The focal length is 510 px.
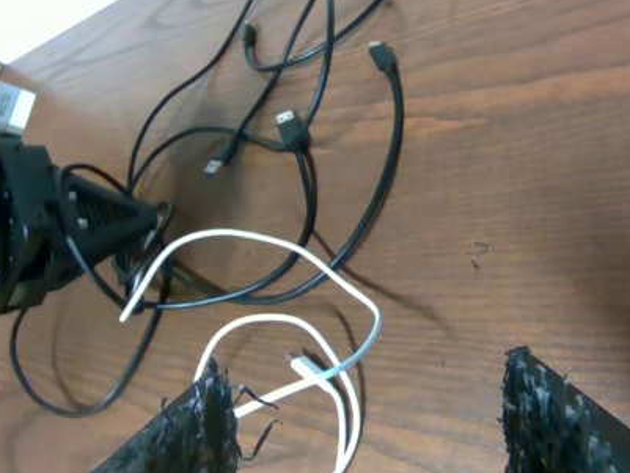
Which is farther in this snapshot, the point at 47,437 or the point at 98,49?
the point at 98,49

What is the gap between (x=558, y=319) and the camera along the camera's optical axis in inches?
8.02

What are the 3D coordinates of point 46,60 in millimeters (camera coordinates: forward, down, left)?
(826, -279, 422)

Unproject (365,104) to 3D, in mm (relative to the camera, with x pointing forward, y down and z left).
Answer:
(329, -86, -33)

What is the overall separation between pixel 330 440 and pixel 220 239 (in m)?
0.167

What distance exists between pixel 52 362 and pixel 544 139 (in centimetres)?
40.8

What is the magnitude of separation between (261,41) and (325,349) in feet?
0.962

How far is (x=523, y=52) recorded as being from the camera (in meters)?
0.267

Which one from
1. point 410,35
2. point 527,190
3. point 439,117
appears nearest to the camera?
point 527,190

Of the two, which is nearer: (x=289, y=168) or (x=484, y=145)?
(x=484, y=145)

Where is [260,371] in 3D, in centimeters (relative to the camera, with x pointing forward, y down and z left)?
(29.3, 7.6, 3.0)

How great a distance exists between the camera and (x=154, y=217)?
0.363 meters

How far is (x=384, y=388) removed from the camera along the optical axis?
0.790 ft

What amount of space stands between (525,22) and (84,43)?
2.209 ft

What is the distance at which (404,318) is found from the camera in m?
0.249

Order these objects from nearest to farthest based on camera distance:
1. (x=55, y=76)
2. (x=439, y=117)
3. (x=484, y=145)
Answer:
1. (x=484, y=145)
2. (x=439, y=117)
3. (x=55, y=76)

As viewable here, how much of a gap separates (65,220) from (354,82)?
19.9 centimetres

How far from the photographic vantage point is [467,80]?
0.284 metres

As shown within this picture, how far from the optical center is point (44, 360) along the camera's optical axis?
1.454 ft

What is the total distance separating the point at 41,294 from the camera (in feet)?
1.045

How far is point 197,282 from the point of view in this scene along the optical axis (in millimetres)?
360

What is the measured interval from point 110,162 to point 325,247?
31.9cm
